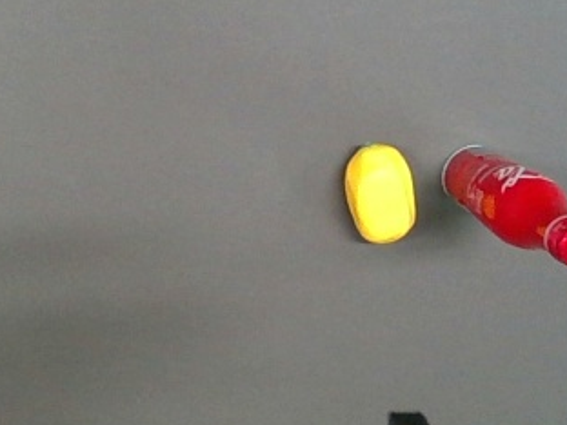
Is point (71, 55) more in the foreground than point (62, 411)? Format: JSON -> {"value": true}
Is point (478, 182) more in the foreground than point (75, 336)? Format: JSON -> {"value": true}
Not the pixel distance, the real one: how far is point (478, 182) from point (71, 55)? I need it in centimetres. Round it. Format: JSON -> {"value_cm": 32}
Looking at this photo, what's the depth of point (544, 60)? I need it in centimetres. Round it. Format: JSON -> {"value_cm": 58}
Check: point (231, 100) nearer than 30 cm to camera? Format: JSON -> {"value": false}
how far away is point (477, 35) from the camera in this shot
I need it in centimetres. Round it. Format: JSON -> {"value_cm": 57}
